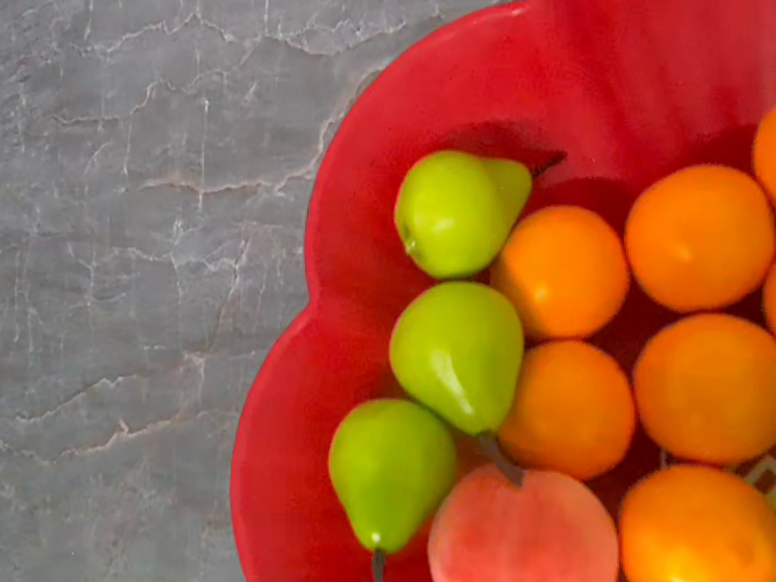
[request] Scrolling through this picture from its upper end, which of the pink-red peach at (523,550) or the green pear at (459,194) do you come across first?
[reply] the green pear
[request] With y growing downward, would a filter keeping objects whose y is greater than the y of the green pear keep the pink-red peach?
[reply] yes
